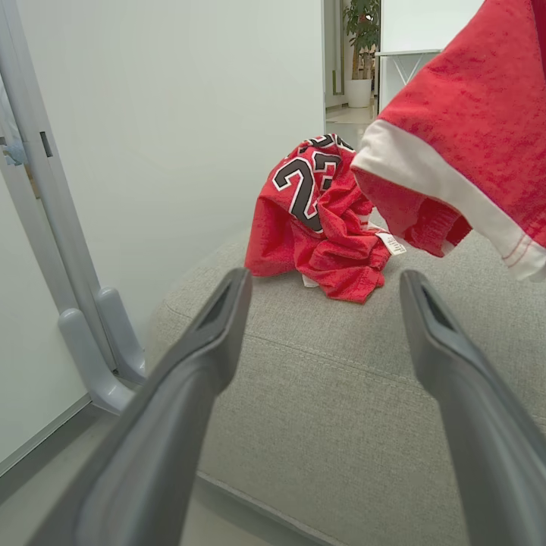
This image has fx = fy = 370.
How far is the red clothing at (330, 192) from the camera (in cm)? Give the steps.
Real size ~ 14.6 cm
Edges: (312, 279), (342, 140)
Size in pixels = sqrt((342 - 312)**2 + (279 - 140)**2) = 142 px
Distance from the camera = focal length * real size / size in pixels = 370 * 14.6 / 142 = 38.0 cm
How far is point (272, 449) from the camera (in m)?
0.354
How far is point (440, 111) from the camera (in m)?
0.194
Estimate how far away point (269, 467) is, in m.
0.367
